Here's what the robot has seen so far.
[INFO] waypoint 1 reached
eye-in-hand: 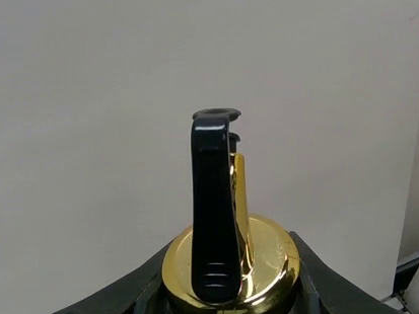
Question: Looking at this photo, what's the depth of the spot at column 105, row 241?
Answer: 37.4 cm

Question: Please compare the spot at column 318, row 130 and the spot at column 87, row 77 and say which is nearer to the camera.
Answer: the spot at column 87, row 77

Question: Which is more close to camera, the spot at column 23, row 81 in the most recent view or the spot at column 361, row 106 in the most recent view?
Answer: the spot at column 23, row 81 in the most recent view

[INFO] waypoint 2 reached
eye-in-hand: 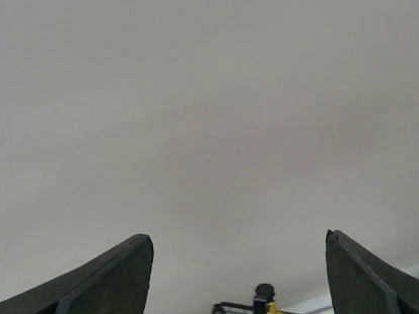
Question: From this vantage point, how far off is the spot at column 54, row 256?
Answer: 45.1 cm

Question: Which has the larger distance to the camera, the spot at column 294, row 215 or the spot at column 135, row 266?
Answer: the spot at column 294, row 215

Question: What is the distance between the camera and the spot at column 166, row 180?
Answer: 41.3 cm

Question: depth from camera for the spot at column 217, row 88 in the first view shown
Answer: 33.8 cm

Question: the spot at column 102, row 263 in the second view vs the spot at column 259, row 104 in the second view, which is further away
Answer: the spot at column 259, row 104 in the second view

